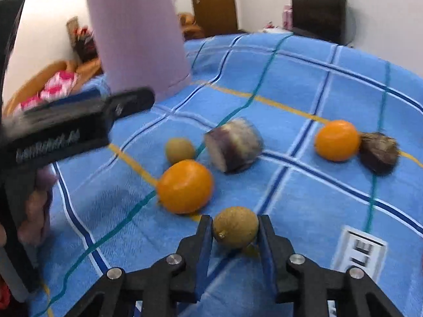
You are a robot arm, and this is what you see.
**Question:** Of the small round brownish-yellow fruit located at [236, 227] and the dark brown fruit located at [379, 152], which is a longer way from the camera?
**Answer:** The dark brown fruit.

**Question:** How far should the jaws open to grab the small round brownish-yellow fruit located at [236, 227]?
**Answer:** About 2.6 centimetres.

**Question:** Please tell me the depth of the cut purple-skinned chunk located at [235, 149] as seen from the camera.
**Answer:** About 14.8 centimetres.

